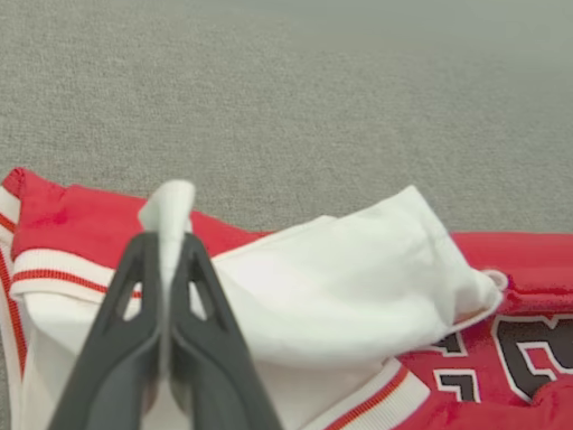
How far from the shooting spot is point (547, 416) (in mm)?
247

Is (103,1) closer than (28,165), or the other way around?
(28,165)

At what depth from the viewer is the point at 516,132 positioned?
0.424 meters

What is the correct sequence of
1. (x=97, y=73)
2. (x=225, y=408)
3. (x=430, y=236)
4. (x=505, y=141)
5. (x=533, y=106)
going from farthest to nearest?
1. (x=533, y=106)
2. (x=505, y=141)
3. (x=97, y=73)
4. (x=430, y=236)
5. (x=225, y=408)

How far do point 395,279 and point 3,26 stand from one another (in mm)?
260

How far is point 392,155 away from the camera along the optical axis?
1.109 ft

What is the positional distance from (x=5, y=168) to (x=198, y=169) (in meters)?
0.092

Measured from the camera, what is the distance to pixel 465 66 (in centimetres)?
48.9

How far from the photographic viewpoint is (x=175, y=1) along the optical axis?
398 mm

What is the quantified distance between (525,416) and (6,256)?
0.696ft

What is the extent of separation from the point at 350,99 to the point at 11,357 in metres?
0.269

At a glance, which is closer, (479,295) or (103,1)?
(479,295)

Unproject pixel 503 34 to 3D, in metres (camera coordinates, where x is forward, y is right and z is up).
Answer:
(0.946, 0.327, 0.281)

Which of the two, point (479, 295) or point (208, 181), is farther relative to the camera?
point (208, 181)

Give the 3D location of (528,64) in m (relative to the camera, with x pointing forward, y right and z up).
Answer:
(0.561, 0.215, 0.137)

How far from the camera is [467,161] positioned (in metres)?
0.367

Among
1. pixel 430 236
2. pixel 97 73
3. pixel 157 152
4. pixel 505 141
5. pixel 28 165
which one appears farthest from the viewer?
pixel 505 141

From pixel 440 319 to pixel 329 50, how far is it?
28.6 cm

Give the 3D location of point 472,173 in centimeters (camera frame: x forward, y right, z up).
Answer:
(36.0, 10.7, 2.5)

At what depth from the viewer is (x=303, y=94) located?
13.87 inches

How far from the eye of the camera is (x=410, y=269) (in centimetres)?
16.5

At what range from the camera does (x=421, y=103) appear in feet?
1.318

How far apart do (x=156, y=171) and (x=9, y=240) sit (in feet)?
0.276
